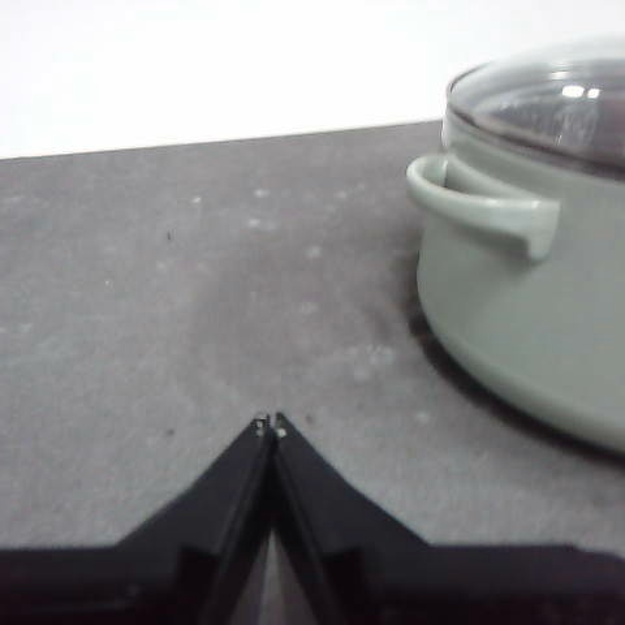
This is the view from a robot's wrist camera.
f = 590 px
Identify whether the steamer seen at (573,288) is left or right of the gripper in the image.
right

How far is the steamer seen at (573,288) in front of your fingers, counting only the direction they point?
11.3 centimeters

